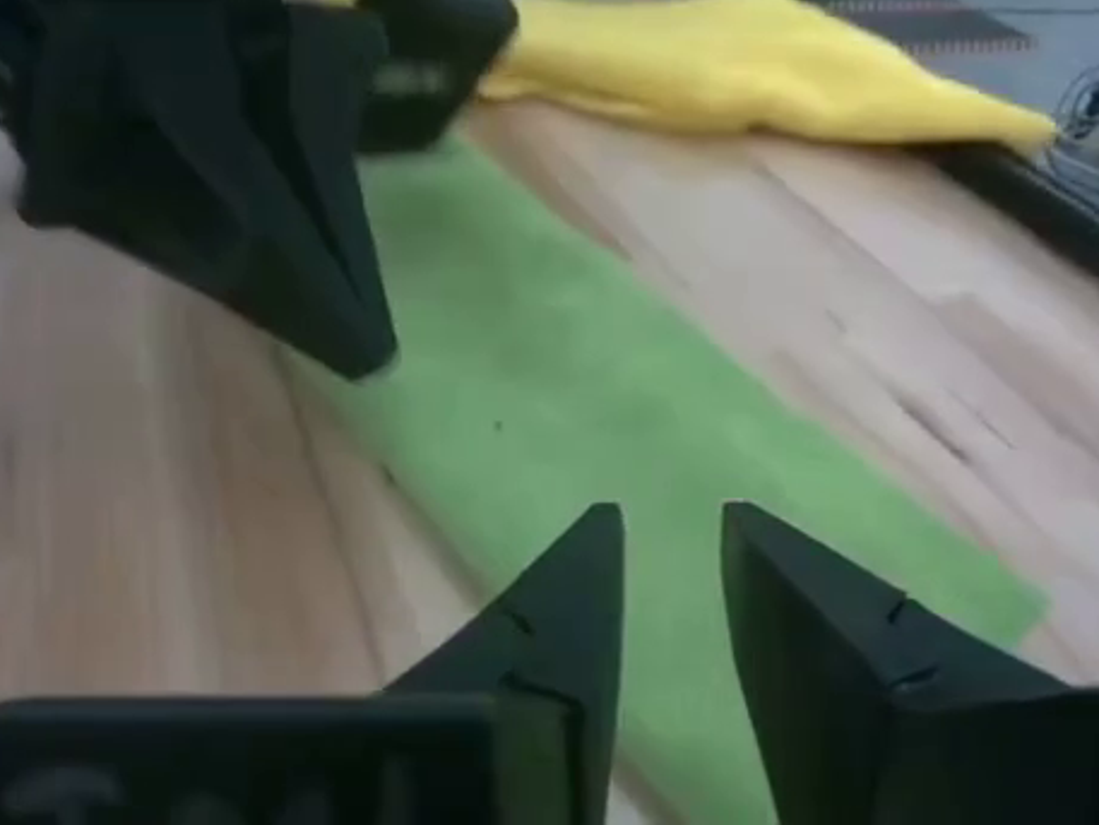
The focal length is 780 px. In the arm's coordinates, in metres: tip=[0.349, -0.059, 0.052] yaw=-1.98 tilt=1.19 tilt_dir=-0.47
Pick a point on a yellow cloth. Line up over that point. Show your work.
Yellow cloth: at (725, 63)
Spot straight below the gripper: (590, 746)
Offset right in the image ~ 0.058 m
Offset up in the image ~ 0.330 m
Image right, in the arm's axes = (cos(yaw), sin(yaw)) = (cos(-1.98), sin(-1.98)) = (-0.398, -0.917)
Image up, in the arm's axes = (-sin(yaw), cos(yaw)) = (0.917, -0.398)
Move = offset right * image right + offset up * image up = 0.058 * (-0.398, -0.917) + 0.330 * (0.917, -0.398) = (0.280, -0.185) m
New position = tip + move = (0.349, -0.059) + (0.280, -0.185) = (0.629, -0.244) m
Distance to move = sqrt(0.280**2 + (-0.185)**2) = 0.336 m
Already lined up (within 0.02 m)? 0.336 >= 0.02, so no
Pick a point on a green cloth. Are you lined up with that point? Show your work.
Green cloth: at (559, 402)
Spot straight below the gripper: (590, 746)
Offset right in the image ~ -0.012 m
Offset up in the image ~ 0.100 m
Image right, in the arm's axes = (cos(yaw), sin(yaw)) = (cos(-1.98), sin(-1.98)) = (-0.398, -0.917)
Image up, in the arm's axes = (-sin(yaw), cos(yaw)) = (0.917, -0.398)
Move = offset right * image right + offset up * image up = -0.012 * (-0.398, -0.917) + 0.100 * (0.917, -0.398) = (0.096, -0.029) m
New position = tip + move = (0.349, -0.059) + (0.096, -0.029) = (0.445, -0.088) m
Distance to move = sqrt(0.096**2 + (-0.029)**2) = 0.100 m
Lined up (within 0.02 m)? 0.100 >= 0.02, so no
